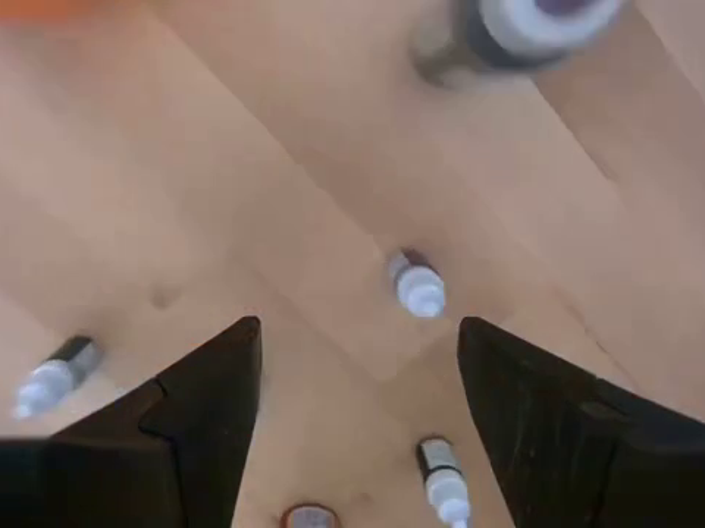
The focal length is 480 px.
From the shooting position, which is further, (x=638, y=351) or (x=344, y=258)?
(x=638, y=351)

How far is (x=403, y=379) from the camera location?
9.23 inches

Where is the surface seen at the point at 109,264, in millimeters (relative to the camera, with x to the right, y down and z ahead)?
(-111, 0, 210)

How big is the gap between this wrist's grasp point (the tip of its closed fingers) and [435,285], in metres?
0.079

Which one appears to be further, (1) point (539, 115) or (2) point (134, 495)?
(1) point (539, 115)

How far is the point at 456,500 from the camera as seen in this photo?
211mm

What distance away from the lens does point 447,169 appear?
0.207 m

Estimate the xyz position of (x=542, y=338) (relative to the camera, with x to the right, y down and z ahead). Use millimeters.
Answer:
(90, 35, 232)

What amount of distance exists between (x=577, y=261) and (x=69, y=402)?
10.00 inches

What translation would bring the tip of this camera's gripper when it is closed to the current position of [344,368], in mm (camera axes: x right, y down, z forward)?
(-9, 32, 122)

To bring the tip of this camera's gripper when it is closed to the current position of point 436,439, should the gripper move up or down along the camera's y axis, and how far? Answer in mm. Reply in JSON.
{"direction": "down", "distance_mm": 71}

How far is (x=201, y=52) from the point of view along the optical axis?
0.617 ft

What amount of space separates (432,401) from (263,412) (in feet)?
0.278

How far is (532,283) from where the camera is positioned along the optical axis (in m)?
0.224

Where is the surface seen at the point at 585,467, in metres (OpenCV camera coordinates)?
(0.032, 0.028, 0.067)

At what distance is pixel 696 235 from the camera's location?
22.1cm

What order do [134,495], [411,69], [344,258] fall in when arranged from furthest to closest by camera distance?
[344,258]
[411,69]
[134,495]

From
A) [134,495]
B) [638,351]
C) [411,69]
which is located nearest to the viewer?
[134,495]

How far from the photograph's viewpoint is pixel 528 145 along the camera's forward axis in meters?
0.206

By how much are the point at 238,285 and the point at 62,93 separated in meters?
0.109

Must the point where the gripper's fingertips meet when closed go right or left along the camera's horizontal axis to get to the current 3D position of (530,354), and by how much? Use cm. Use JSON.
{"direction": "right", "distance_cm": 2.7}

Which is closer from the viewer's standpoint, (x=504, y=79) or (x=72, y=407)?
(x=504, y=79)

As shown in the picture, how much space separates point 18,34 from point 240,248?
0.123m

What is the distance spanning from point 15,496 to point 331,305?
188 mm

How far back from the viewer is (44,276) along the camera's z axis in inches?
8.28

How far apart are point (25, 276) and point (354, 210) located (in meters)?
0.154

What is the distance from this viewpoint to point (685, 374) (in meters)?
0.242
